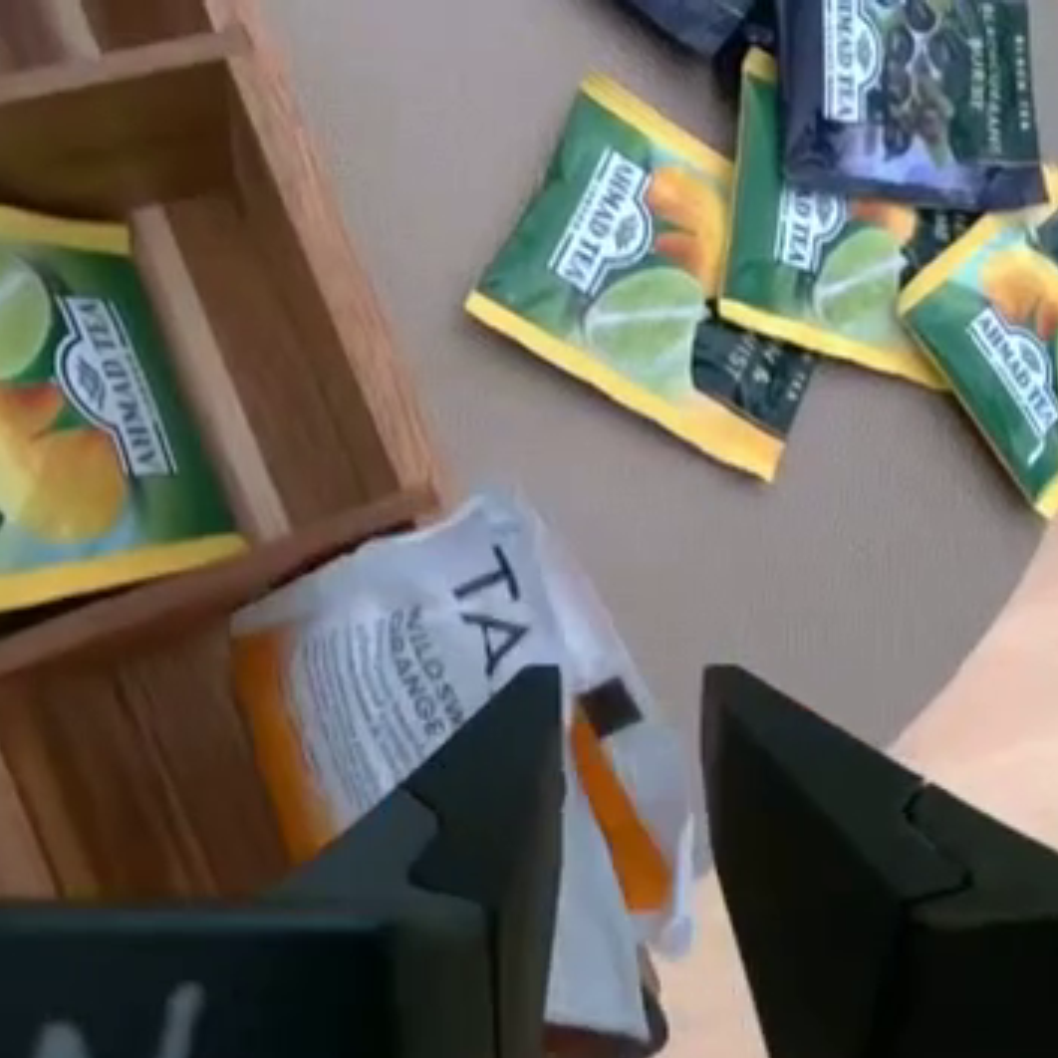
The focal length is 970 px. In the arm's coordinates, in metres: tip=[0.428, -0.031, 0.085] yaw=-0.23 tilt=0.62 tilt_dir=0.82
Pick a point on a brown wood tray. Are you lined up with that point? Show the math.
Brown wood tray: pixel (153, 180)
Spot straight below the gripper: (624, 715)
Offset right in the image ≈ -0.060 m
Offset up in the image ≈ 0.092 m
Image right, in the arm's axes = (cos(yaw), sin(yaw)) = (cos(-0.23), sin(-0.23)) = (0.974, -0.228)
Image up, in the arm's axes = (-sin(yaw), cos(yaw)) = (0.228, 0.974)
Move = offset right * image right + offset up * image up = -0.060 * (0.974, -0.228) + 0.092 * (0.228, 0.974) = (-0.037, 0.103) m
New position = tip + move = (0.428, -0.031) + (-0.037, 0.103) = (0.391, 0.072) m
Distance to move = sqrt((-0.037)^2 + 0.103^2) = 0.109 m
Lined up (within 0.02 m)? 0.109 >= 0.02, so no
